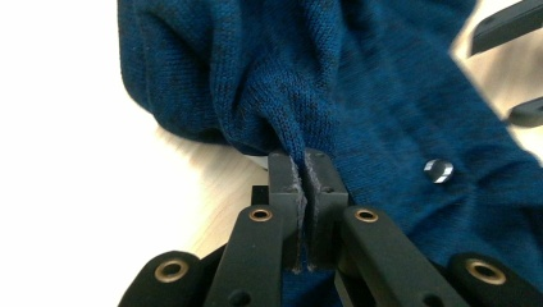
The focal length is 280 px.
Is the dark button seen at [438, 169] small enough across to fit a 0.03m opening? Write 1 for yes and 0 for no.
1
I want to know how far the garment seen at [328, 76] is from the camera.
9.4cm
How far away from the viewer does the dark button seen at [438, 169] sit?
16.4cm
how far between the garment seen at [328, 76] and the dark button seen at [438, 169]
11.2cm
